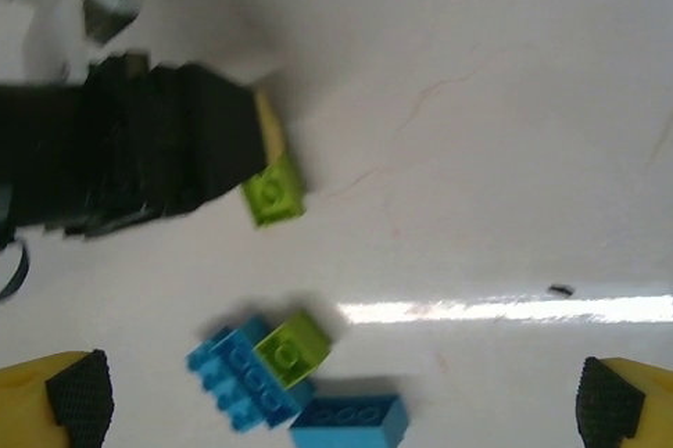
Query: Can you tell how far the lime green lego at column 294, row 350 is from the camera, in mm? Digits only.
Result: 318
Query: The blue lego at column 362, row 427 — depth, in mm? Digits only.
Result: 297
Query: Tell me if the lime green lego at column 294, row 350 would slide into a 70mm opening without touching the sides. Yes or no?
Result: Yes.
